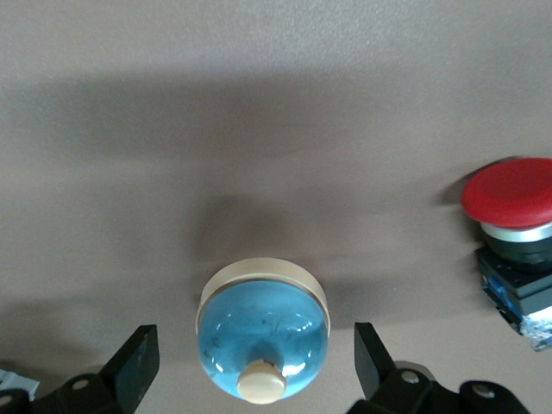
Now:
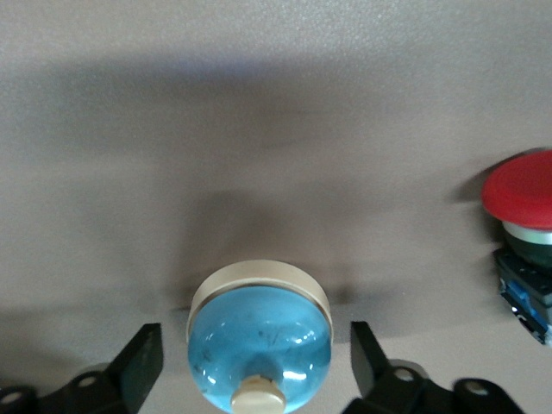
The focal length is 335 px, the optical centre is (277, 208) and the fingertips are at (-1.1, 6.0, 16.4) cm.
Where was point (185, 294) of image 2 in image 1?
[196, 288]
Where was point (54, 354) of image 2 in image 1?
[74, 344]
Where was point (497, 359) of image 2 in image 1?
[482, 351]
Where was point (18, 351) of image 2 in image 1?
[40, 342]
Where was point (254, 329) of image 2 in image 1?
[258, 319]
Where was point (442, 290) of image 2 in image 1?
[430, 285]
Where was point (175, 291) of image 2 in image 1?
[186, 286]
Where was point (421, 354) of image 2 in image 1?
[412, 346]
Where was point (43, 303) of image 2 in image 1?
[65, 297]
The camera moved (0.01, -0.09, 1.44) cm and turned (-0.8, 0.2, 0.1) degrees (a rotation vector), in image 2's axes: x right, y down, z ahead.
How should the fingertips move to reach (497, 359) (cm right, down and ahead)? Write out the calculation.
Same point in image 1: (482, 351)
Lens distortion: small
Without the rotation = (482, 351) rotated by (0.8, -0.2, -0.1) degrees = (479, 345)
Shift in x = 479 - 497 = -18 px
Pixels from centre = 479 - 277 = 202 px
Depth = (focal length * move right - pixels from centre * move ahead) / shift = (335 * 0.01 - 202 * 1.44) / (-18) = (3.35 - 290.88) / (-18) = -287.53 / (-18) = 16.0 cm
Right of the camera = (x - centre x) * depth / focal length = (497 - 277) * 16.0 / 335 = 10.5 cm
Down from the camera = (y - centre y) * depth / focal length = (359 - 208) * 16.0 / 335 = 7.2 cm
Offset = (right, down, depth) - fingertips = (10.5, 7.2, 16.0) - (-1.1, 6.0, 16.4) = (11.6, 1.2, -0.4) cm
Between the fingers? no
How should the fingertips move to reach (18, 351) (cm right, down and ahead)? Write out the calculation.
Same point in image 1: (40, 342)
Lens distortion: small
Without the rotation = (40, 342) rotated by (0.8, -0.2, -0.1) degrees = (40, 337)
Shift in x = 40 - 18 = 22 px
Pixels from centre = 40 - 277 = -237 px
Depth = (focal length * move right - pixels from centre * move ahead) / shift = (335 * 0.01 - (-237) * 1.44) / 22 = (3.35 - (-341.28)) / 22 = 344.63 / 22 = 15.7 cm
Right of the camera = (x - centre x) * depth / focal length = (18 - 277) * 15.7 / 335 = -12.1 cm
Down from the camera = (y - centre y) * depth / focal length = (351 - 208) * 15.7 / 335 = 6.7 cm
Offset = (right, down, depth) - fingertips = (-12.1, 6.7, 15.7) - (-1.1, 6.0, 16.4) = (-11.0, 0.7, -0.7) cm
Between the fingers? no
